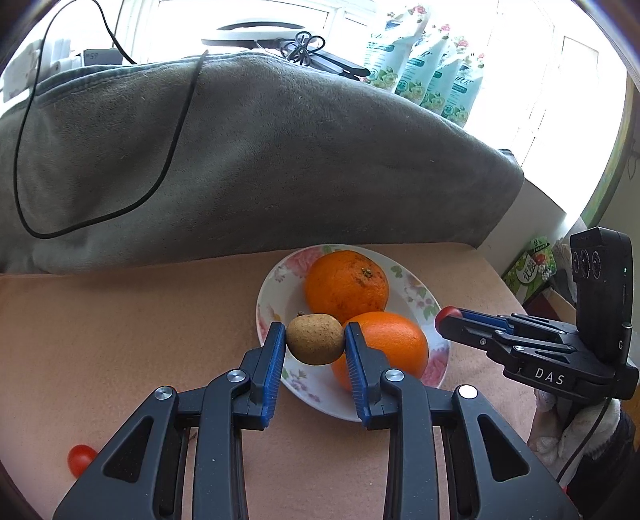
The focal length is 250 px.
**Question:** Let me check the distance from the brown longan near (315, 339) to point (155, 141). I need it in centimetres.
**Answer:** 17.0 cm

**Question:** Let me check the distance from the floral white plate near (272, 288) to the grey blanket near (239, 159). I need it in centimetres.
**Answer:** 10.7 cm

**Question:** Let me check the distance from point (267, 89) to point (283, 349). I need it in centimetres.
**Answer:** 16.6 cm

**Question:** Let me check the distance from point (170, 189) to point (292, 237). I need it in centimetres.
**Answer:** 12.6 cm

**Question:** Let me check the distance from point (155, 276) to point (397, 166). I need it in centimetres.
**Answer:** 26.0 cm

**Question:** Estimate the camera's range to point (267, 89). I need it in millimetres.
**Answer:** 138 mm

